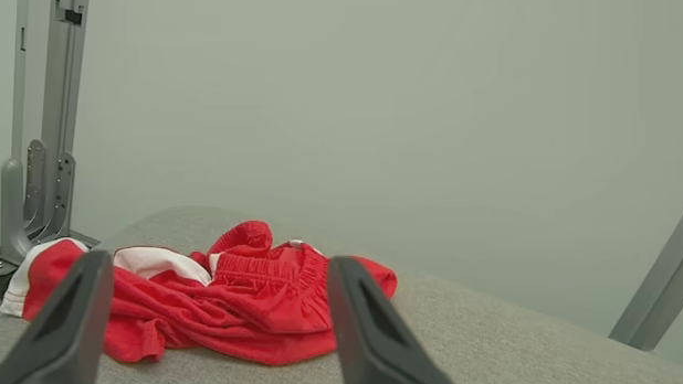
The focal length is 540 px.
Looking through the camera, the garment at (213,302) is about 0.32 metres away.
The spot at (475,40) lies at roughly 0.73 metres from the camera.
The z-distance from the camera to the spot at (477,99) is 0.76 metres.
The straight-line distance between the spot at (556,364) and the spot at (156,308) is 0.31 metres.
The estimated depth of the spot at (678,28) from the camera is 0.73 metres.
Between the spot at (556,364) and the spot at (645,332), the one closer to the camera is the spot at (556,364).
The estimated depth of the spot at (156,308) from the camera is 0.31 metres.
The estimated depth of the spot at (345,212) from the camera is 0.81 metres.
